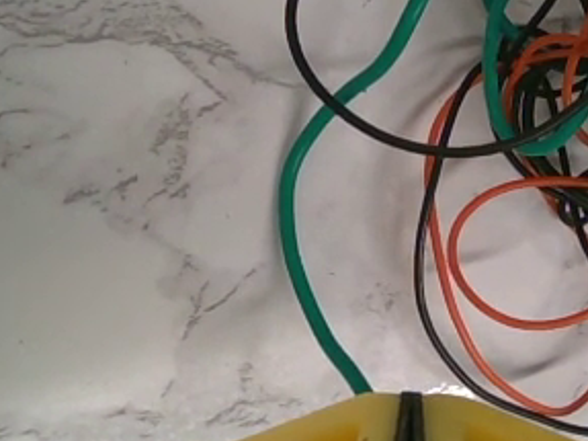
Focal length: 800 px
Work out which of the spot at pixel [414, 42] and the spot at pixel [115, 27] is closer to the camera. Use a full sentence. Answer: Of the spot at pixel [414, 42] and the spot at pixel [115, 27], nearest the camera position is the spot at pixel [115, 27].
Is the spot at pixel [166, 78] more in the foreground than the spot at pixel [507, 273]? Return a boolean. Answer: True
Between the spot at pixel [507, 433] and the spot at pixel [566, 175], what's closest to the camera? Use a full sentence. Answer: Of the spot at pixel [566, 175] and the spot at pixel [507, 433], the one nearer the lens is the spot at pixel [507, 433].
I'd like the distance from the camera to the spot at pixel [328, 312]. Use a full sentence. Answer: The range from the camera to the spot at pixel [328, 312] is 6.3 inches.
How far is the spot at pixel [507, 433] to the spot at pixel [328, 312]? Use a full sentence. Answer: A string stretched from the spot at pixel [507, 433] to the spot at pixel [328, 312] would measure 3.3 inches.
